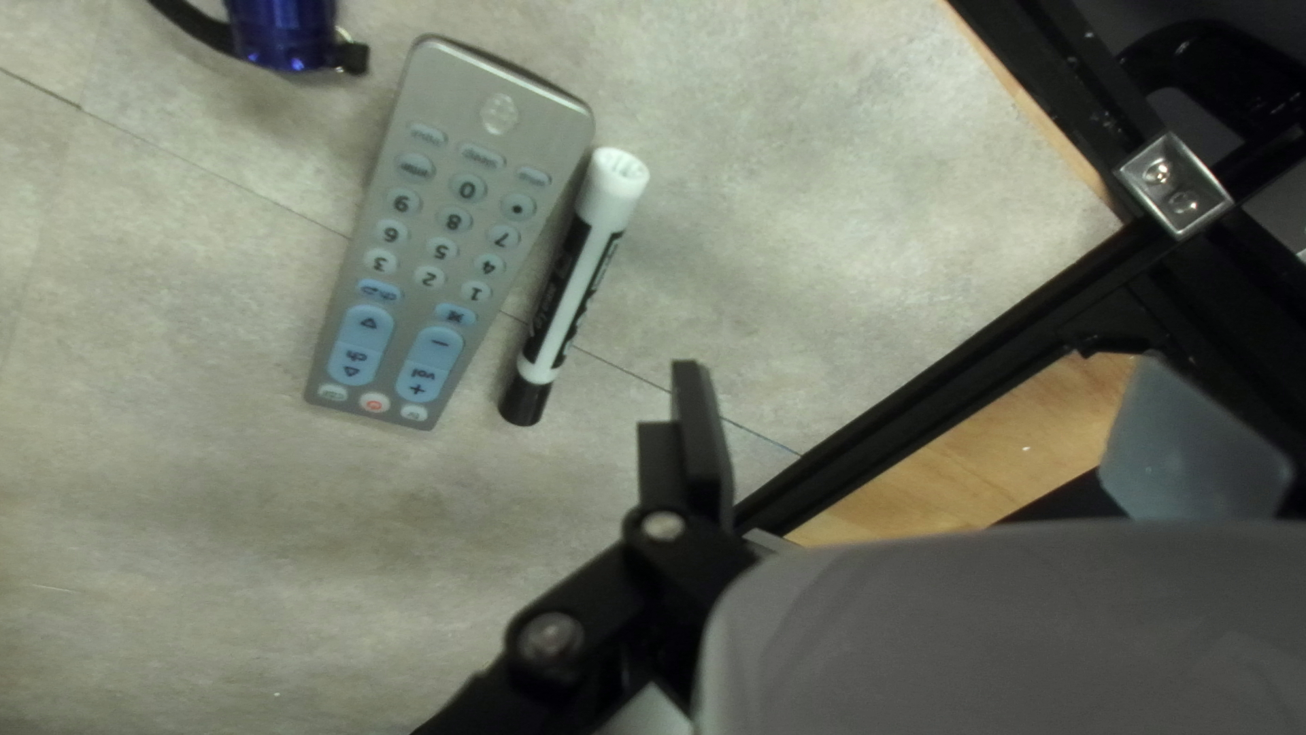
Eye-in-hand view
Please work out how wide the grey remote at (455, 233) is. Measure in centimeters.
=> ~4.8 cm
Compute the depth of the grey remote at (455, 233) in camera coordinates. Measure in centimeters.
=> ~21.3 cm
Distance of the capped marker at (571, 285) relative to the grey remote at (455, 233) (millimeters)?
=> ~45 mm
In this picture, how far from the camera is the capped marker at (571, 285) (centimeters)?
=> ~24.3 cm
